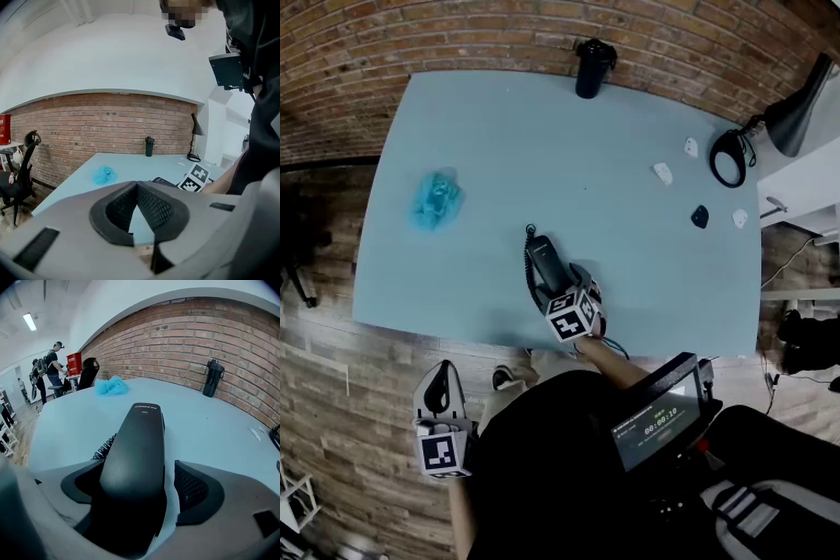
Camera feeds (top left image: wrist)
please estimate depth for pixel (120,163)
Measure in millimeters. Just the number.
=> 654
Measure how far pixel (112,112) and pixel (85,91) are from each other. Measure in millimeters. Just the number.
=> 364
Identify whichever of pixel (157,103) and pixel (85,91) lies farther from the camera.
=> pixel (157,103)
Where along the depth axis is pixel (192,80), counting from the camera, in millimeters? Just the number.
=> 764
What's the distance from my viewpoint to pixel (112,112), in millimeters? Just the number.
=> 833
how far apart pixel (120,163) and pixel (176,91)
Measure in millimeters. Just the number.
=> 895
